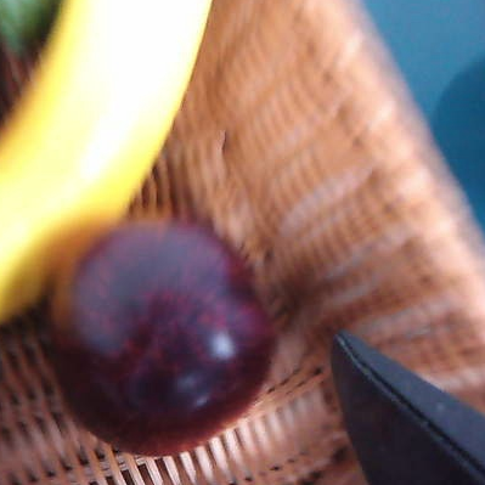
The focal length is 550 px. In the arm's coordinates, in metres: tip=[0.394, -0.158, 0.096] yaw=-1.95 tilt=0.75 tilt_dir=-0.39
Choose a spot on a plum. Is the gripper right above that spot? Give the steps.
Plum: at (162, 332)
Going straight down, the gripper lands at: (171, 350)
Error right in the picture ≈ -0.001 m
Error up in the picture ≈ 0.004 m
Picture right, in the arm's axes = (cos(yaw), sin(yaw)) = (cos(-1.95), sin(-1.95)) = (-0.370, -0.929)
Picture up, in the arm's axes = (-sin(yaw), cos(yaw)) = (0.929, -0.370)
Move = error right · picture right + error up · picture up = -0.001 · (-0.370, -0.929) + 0.004 · (0.929, -0.370) = (0.004, -0.001) m
Goal = tip + move = (0.394, -0.158) + (0.004, -0.001) = (0.398, -0.159) m
Distance to move = √(0.004² + (-0.001)²) = 0.004 m
Lined up (within 0.02 m)? 0.004 < 0.02, so yes
